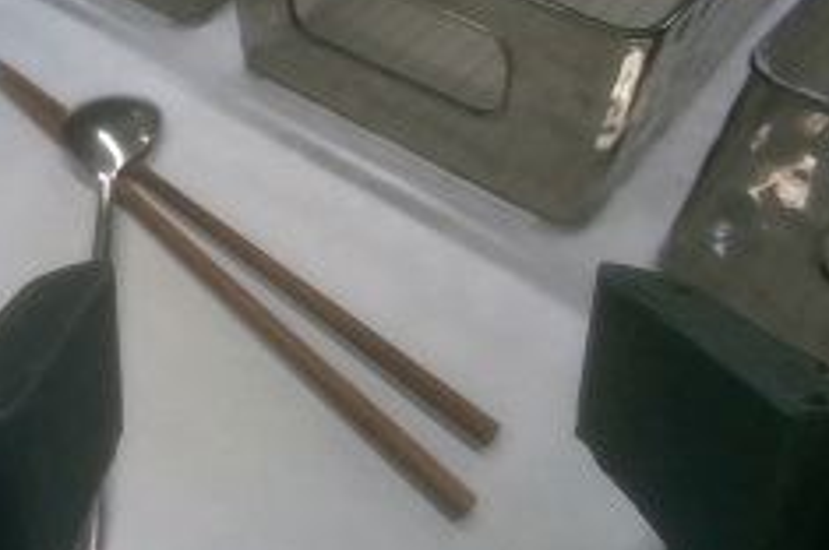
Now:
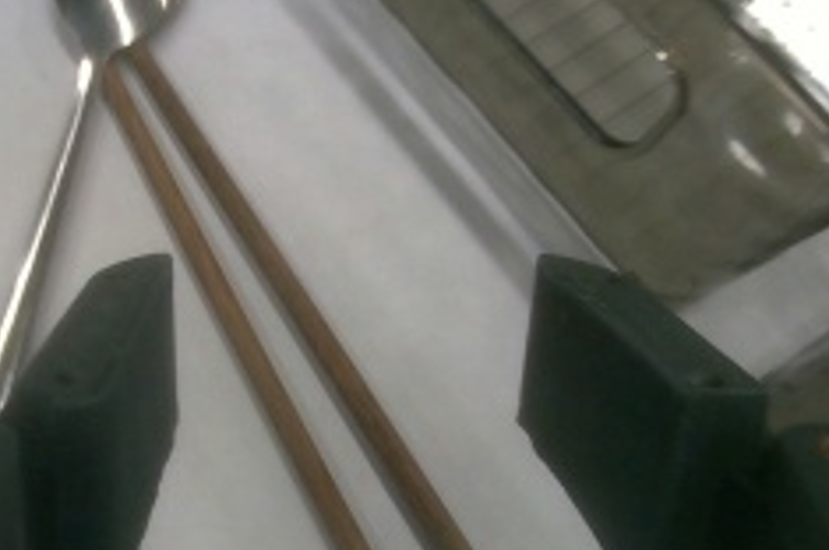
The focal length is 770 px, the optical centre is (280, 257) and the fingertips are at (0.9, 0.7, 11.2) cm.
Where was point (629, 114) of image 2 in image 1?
[487, 91]
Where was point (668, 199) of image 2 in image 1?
[529, 136]
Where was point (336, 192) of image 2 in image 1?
[308, 217]
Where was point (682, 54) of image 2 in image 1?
[499, 31]
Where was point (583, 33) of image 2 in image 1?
[442, 57]
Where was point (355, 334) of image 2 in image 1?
[351, 300]
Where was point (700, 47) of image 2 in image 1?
[510, 23]
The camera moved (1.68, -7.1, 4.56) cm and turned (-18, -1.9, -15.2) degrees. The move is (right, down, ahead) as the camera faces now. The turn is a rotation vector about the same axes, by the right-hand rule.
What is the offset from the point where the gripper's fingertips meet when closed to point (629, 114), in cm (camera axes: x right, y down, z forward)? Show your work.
Same point in image 1: (487, 91)
Lens distortion: small
Without the rotation = (487, 91) rotated by (18, 1.9, 15.2) degrees = (616, -115)
Shift in y = -115 − 114 = -229 px
Pixels from centre = -115 − 257 = -372 px
Depth = (focal length × move down − pixels from centre × move ahead) ÷ shift = (770 × (-7.1) − (-372) × 4.56) ÷ (-229) = (-5467 − (-1696.32)) ÷ (-229) = -3770.68 ÷ (-229) = 16.5 cm
Right of the camera = (x − centre x) × depth ÷ focal length = (629 − 280) × 16.5 ÷ 770 = 7.5 cm
Down from the camera = (y − centre y) × depth ÷ focal length = (114 − 257) × 16.5 ÷ 770 = -3.1 cm
From the fingertips = (right, down, depth) − fingertips = (7.5, -3.1, 16.5) − (0.9, 0.7, 11.2) = (6.6, -3.8, 5.3) cm
Between the fingers? no
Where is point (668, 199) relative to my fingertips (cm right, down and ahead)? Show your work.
Same point in image 1: (529, 136)
Lens distortion: small
Without the rotation = (529, 136) rotated by (18, 1.9, 15.2) degrees = (642, -49)
Shift in y = -49 − 199 = -248 px
Pixels from centre = -49 − 257 = -306 px
Depth = (focal length × move down − pixels from centre × move ahead) ÷ shift = (770 × (-7.1) − (-306) × 4.56) ÷ (-248) = (-5467 − (-1395.36)) ÷ (-248) = -4071.64 ÷ (-248) = 16.4 cm
Right of the camera = (x − centre x) × depth ÷ focal length = (668 − 280) × 16.4 ÷ 770 = 8.3 cm
Down from the camera = (y − centre y) × depth ÷ focal length = (199 − 257) × 16.4 ÷ 770 = -1.2 cm
From the fingertips = (right, down, depth) − fingertips = (8.3, -1.2, 16.4) − (0.9, 0.7, 11.2) = (7.4, -1.9, 5.2) cm
Between the fingers? no
